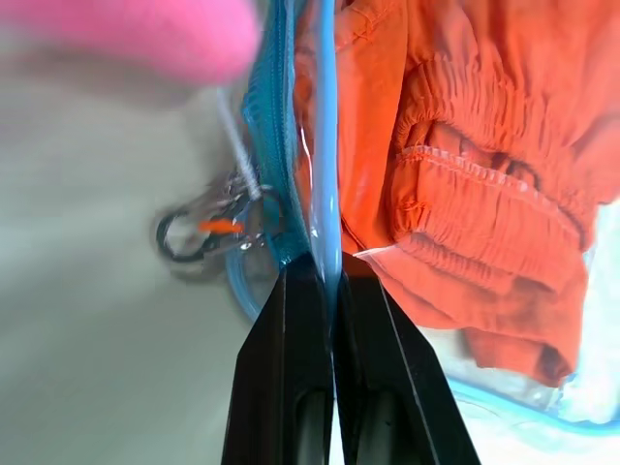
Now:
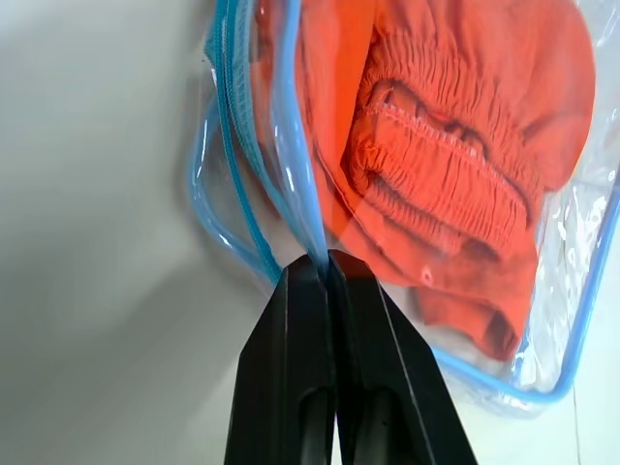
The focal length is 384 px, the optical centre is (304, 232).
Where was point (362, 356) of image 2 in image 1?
on the gripper
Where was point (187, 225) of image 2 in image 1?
hidden
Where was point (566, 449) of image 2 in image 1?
out of view
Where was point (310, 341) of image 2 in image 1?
on the gripper
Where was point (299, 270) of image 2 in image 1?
on the gripper
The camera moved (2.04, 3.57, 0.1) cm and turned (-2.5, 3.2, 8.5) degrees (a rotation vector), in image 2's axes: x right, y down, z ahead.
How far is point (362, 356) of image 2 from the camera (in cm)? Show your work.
In image 1: it moves with the camera, so can't triangulate
Depth ≈ 6.1 cm
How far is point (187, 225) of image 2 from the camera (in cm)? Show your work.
In image 1: hidden, so can't triangulate
Depth ≈ 12.2 cm
